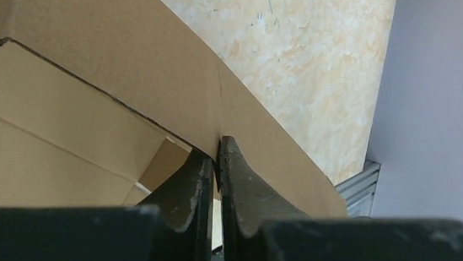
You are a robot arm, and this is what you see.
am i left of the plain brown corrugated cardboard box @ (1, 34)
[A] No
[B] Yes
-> [A] No
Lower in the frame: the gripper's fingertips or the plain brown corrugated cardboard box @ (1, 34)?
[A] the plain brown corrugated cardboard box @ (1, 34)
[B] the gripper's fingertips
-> [B] the gripper's fingertips
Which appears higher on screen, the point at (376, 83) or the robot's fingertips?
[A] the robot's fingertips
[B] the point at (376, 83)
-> [B] the point at (376, 83)
